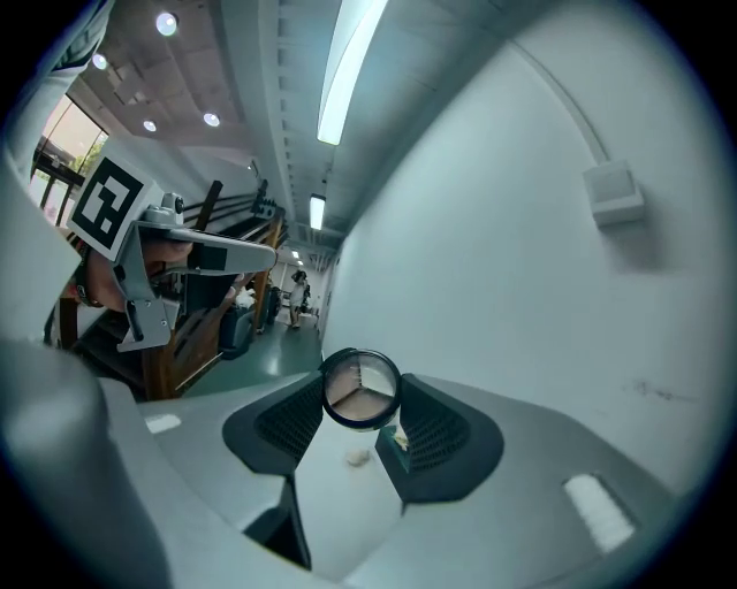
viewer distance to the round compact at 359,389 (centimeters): 9.2
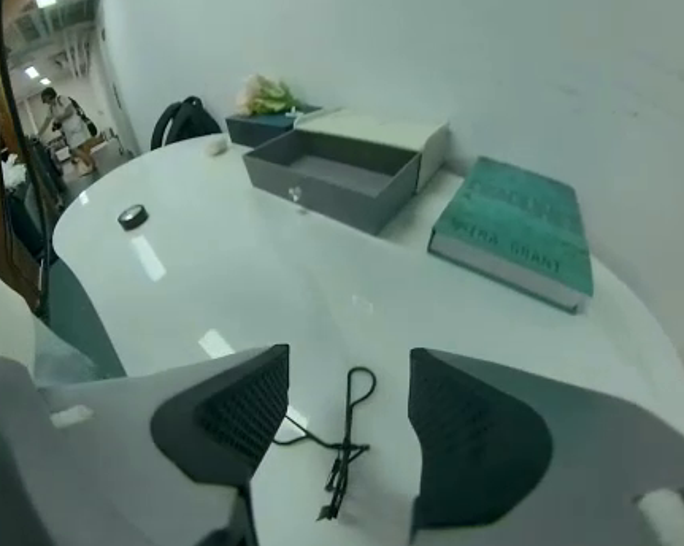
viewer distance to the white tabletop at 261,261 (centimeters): 25.5
